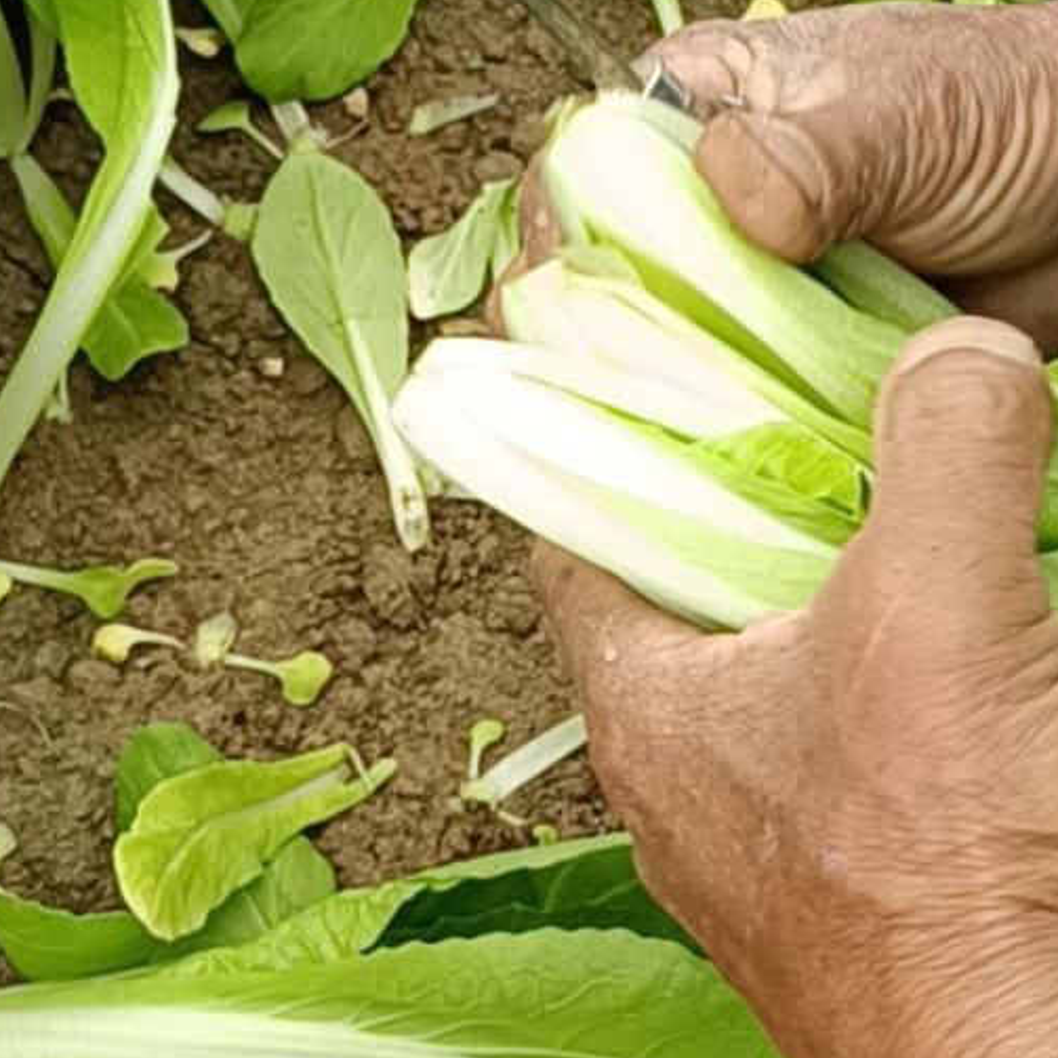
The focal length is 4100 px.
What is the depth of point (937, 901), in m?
0.680
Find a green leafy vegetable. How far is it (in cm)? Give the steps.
Location: (343, 301)
Endpoints: (299, 152), (419, 545)
Apparent size = sqrt((419 - 299)^2 + (545 - 152)^2) = 411 px
True size ≈ 9.3 cm
Depth = focal length * true size / apparent size = 4100 * 9.3 / 411 = 92.8 cm
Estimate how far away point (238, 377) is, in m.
0.940
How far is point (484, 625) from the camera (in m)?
0.910
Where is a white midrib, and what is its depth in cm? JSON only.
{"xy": [280, 1050], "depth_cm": 81.2}
